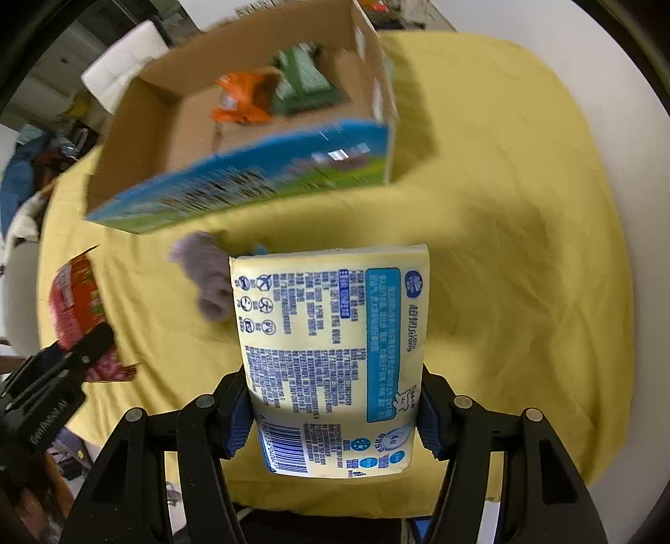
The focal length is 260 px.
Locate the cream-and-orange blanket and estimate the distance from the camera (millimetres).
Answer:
I can't find the cream-and-orange blanket in this picture.
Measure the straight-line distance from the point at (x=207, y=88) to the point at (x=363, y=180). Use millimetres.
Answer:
303mm
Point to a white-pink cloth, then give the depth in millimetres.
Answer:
No white-pink cloth in view, so I can't say.
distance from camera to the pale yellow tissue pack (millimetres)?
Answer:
79mm
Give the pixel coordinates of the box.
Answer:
(x=251, y=184)
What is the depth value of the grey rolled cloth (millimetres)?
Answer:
220mm
